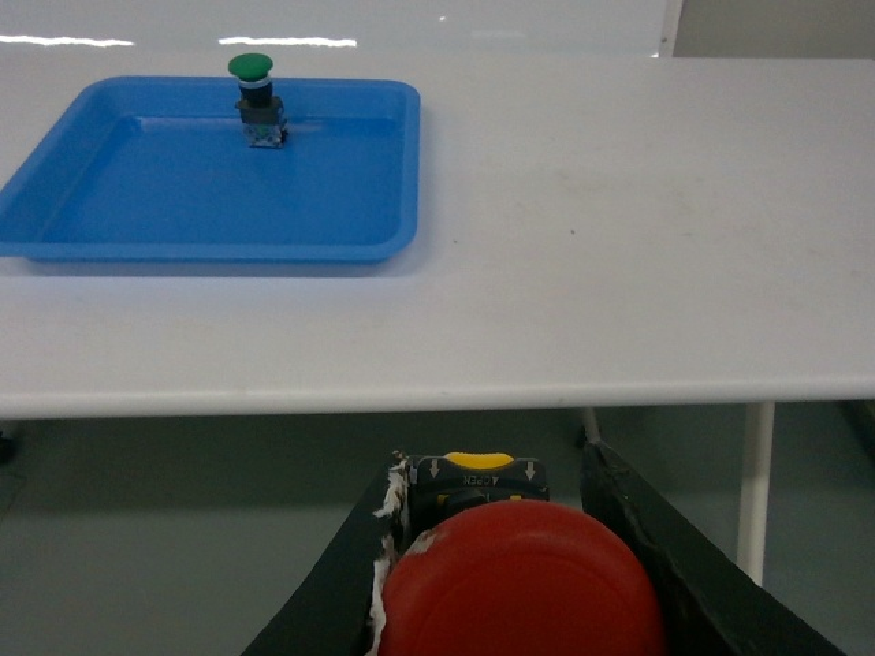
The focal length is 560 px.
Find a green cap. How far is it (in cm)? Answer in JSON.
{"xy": [250, 67], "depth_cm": 48.9}
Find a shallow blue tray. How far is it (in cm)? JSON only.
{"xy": [146, 174], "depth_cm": 52.8}
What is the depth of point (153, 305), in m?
0.425
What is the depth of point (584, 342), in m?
0.419
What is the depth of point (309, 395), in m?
0.379
